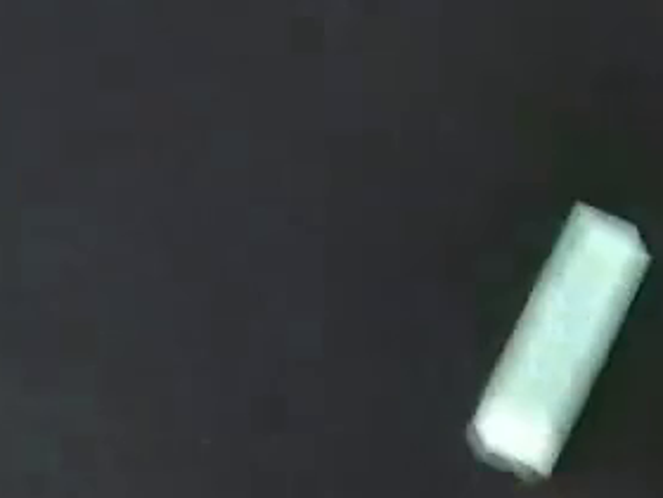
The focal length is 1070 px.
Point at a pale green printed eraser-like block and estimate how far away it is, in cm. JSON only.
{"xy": [555, 354], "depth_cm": 24.7}
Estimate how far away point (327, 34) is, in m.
0.26
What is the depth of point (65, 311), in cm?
25.0
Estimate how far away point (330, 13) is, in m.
0.26
